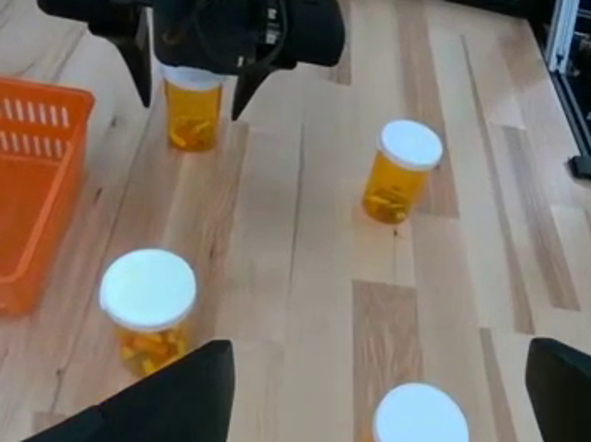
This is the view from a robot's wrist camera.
Not the length, the width: how wide is the round white cap at [409, 141]?
(1) 11.9 cm (2) 7.2 cm (3) 4.4 cm
=> 3
What's the distance from my viewpoint to the round white cap at [409, 141]?
(1) 37.6 cm (2) 71.6 cm
=> 1
